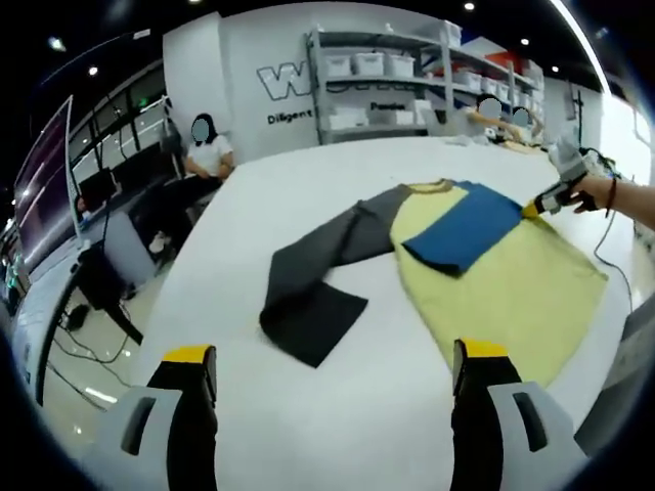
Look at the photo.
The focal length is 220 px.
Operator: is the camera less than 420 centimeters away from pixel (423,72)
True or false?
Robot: true
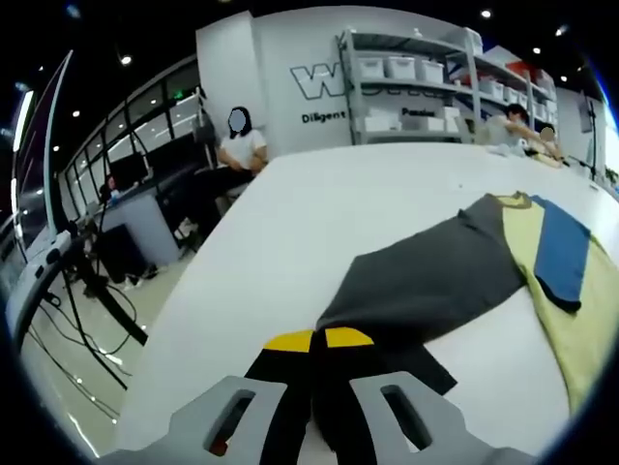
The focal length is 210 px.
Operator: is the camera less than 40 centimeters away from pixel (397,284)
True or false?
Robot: true
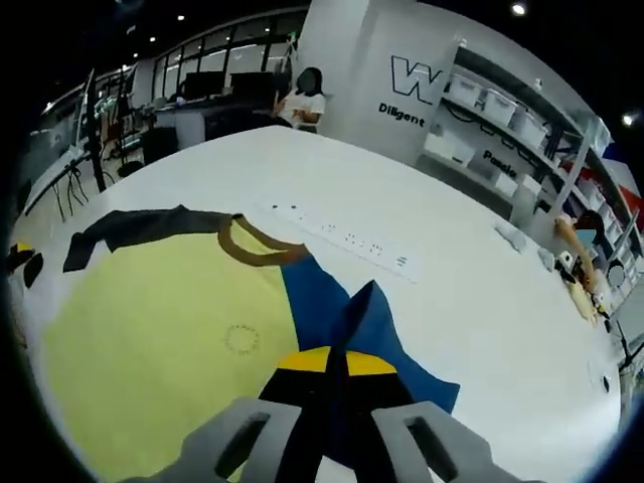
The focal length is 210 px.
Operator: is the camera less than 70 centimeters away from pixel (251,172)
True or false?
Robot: true
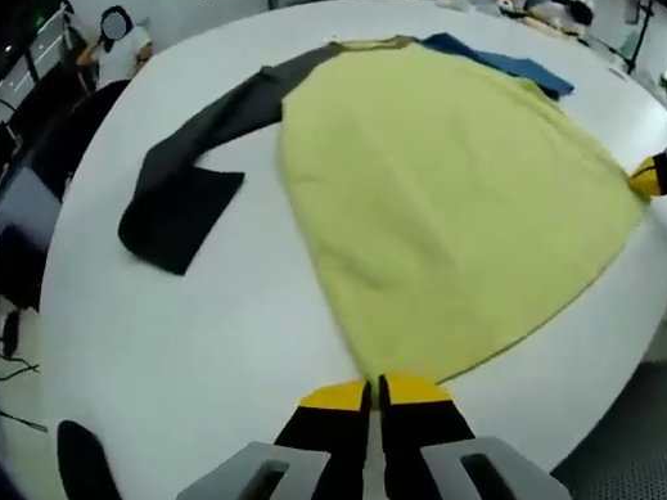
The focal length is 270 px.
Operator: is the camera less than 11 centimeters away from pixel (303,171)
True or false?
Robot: false
